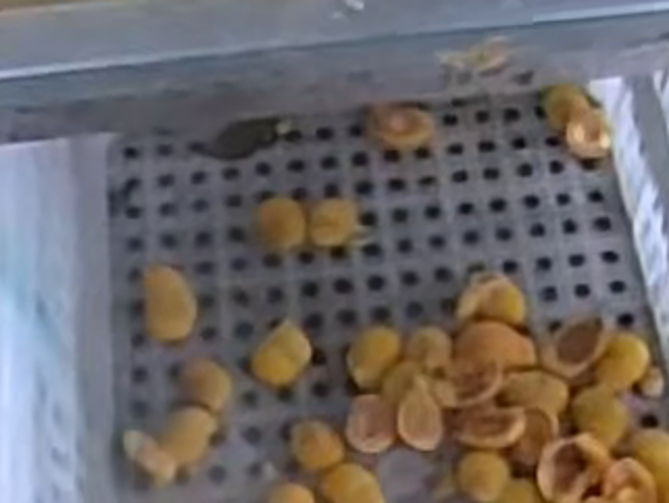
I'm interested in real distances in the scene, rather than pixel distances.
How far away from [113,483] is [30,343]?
215 mm

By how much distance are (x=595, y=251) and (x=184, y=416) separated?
262 millimetres

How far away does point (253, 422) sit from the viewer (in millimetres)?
795

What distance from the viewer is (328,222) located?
849 millimetres

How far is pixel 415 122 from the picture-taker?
87.5 centimetres

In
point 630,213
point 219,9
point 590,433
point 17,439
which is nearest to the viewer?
point 219,9

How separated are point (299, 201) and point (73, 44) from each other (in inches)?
19.02

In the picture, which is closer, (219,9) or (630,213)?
(219,9)

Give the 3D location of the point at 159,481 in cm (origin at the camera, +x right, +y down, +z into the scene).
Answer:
(-9.5, 12.4, 77.9)

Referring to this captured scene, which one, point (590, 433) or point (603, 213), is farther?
point (603, 213)

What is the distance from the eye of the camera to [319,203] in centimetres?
85.8

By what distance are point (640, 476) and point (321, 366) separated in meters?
0.19

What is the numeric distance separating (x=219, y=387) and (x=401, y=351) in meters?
0.10

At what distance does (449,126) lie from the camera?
0.89 m

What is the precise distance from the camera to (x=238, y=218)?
86.2cm

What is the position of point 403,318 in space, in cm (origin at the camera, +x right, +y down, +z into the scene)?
(4.1, 3.9, 82.8)

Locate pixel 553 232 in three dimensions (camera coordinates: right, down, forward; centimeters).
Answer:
(13.4, -1.2, 85.1)

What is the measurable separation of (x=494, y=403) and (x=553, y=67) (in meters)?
0.35

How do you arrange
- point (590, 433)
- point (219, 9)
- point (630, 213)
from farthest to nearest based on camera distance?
1. point (630, 213)
2. point (590, 433)
3. point (219, 9)

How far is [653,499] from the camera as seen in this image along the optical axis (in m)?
0.75

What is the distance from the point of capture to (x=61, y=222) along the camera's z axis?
2.168 ft

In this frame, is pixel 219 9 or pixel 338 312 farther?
pixel 338 312

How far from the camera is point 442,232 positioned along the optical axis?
2.798 ft
